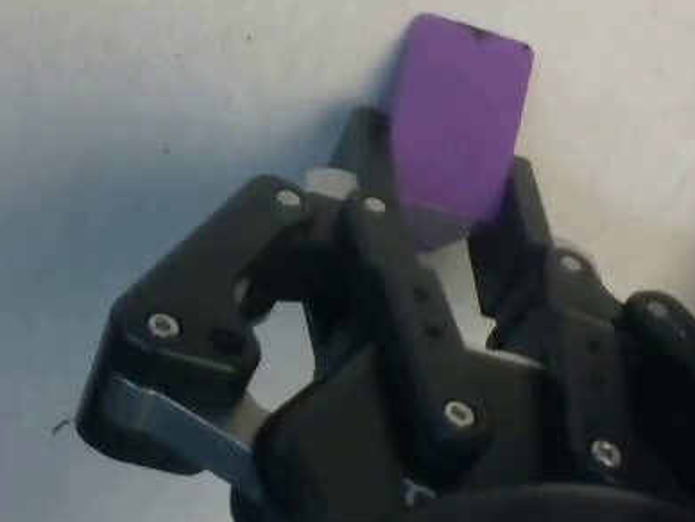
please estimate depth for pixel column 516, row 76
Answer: 0.257 metres
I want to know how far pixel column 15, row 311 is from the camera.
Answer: 0.287 metres
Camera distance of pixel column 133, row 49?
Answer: 0.248 metres
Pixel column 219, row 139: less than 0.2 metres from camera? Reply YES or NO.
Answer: NO
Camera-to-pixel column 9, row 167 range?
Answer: 0.262 metres
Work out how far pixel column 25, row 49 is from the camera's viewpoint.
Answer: 0.246 metres
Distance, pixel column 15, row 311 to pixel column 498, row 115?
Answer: 0.136 metres
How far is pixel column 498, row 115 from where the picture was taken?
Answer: 0.253 metres
